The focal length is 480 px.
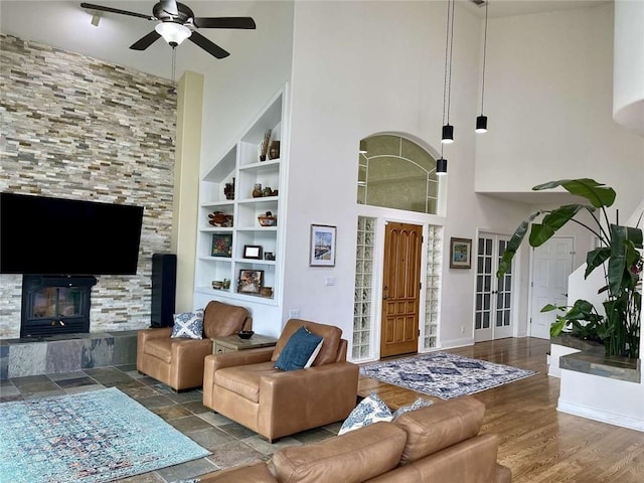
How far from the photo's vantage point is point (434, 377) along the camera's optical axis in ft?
19.8

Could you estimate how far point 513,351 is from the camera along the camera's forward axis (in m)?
8.12

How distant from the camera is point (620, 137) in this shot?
727cm

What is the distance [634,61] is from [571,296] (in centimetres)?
279

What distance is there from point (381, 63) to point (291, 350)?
4.49 metres

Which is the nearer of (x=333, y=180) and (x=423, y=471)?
(x=423, y=471)

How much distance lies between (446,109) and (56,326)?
21.4ft

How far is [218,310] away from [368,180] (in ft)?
9.03

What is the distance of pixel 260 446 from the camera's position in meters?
3.79

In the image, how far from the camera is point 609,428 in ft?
14.8

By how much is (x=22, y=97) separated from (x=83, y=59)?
923 mm

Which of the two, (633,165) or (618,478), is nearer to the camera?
(618,478)

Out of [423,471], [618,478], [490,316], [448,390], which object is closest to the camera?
[423,471]

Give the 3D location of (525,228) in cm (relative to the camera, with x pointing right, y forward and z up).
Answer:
(212, 497, 13)

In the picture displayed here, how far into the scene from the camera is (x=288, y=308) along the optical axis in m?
5.65

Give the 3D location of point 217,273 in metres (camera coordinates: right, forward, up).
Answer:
(-1.58, 7.23, -0.48)

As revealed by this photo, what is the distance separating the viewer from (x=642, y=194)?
23.1 feet

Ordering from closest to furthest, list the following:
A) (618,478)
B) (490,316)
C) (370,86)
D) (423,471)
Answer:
(423,471) → (618,478) → (370,86) → (490,316)

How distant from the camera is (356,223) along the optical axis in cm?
650

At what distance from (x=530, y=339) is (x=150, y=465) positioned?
8.10 m

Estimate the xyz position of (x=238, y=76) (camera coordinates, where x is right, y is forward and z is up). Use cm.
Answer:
(-114, 656, 226)

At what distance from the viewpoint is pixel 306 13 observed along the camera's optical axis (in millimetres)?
5844

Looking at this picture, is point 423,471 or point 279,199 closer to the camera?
point 423,471
